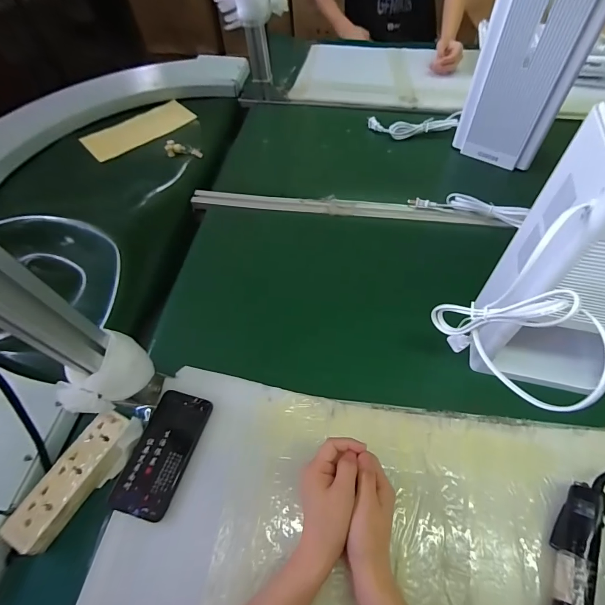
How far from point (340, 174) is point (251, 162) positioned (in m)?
0.23

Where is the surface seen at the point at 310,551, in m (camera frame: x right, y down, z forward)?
(0.011, 0.259, 0.342)

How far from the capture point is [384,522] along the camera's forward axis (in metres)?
0.35

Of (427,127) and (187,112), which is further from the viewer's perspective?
(187,112)

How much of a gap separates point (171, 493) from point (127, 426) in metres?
0.11

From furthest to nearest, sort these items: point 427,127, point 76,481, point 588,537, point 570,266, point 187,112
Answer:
point 187,112, point 427,127, point 76,481, point 588,537, point 570,266

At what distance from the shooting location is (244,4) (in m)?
0.83

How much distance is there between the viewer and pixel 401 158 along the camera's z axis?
862mm

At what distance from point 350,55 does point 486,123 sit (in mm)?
615

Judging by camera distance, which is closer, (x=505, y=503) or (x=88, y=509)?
(x=505, y=503)

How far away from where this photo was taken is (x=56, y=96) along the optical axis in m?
1.24

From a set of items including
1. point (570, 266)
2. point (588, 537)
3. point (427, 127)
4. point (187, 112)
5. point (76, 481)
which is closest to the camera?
point (570, 266)

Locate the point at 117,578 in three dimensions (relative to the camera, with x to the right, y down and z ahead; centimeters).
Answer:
(-21.5, 32.8, 41.2)

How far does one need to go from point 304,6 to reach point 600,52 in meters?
1.39

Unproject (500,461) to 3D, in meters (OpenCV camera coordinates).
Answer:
(0.270, 0.216, 0.428)

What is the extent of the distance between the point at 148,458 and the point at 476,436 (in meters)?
0.45

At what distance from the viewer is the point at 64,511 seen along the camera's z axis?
0.45 metres

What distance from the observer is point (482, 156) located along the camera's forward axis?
812 millimetres

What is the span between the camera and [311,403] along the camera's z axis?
0.50m

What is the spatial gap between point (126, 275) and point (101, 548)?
436mm

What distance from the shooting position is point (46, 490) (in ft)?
1.50

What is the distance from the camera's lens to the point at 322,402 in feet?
1.64

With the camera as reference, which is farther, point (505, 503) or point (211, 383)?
point (211, 383)
